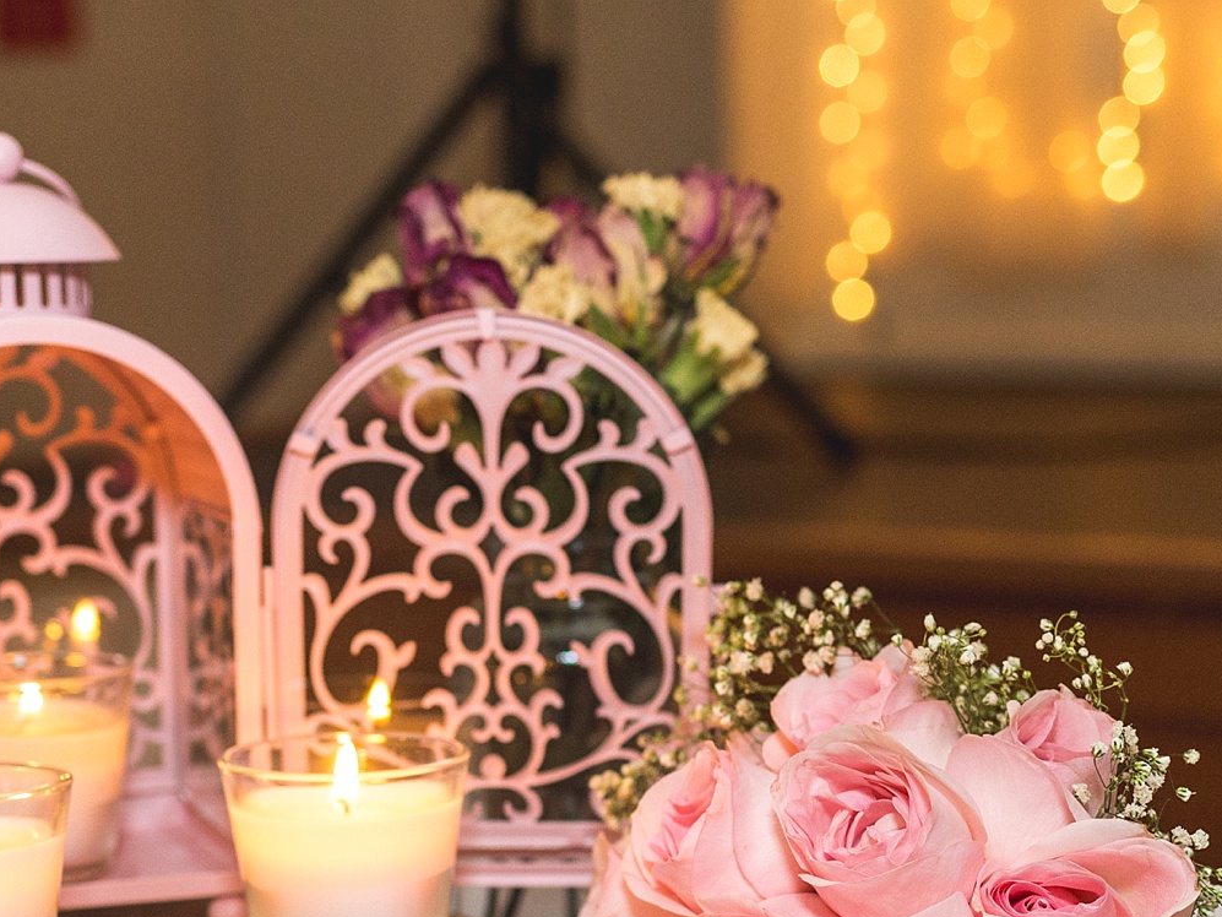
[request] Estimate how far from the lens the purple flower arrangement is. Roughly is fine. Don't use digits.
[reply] Nine hundred one millimetres.
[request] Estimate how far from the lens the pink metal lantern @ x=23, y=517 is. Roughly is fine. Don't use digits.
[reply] Nine hundred sixty-three millimetres.
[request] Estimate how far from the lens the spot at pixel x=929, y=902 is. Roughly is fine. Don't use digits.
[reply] Seven hundred twenty-one millimetres.
